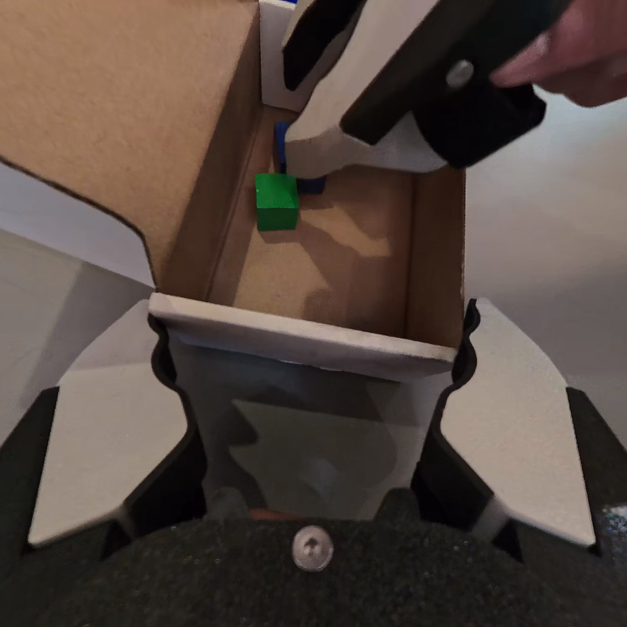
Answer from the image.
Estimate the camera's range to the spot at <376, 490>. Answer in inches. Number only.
5.6
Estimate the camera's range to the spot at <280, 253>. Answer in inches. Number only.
6.9
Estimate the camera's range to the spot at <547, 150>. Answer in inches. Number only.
9.0
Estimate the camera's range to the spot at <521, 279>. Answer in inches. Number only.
7.4
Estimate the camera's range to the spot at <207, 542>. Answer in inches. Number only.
1.9
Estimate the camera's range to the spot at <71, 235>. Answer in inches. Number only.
4.1
